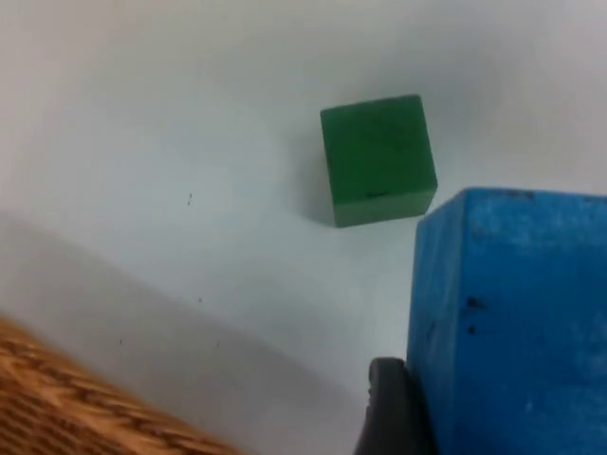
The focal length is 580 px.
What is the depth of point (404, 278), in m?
0.31
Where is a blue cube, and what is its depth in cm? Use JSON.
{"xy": [512, 313], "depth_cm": 8.1}
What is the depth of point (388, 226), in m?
0.31
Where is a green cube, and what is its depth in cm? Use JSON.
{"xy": [379, 159], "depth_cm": 27.0}
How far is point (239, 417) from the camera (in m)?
0.30
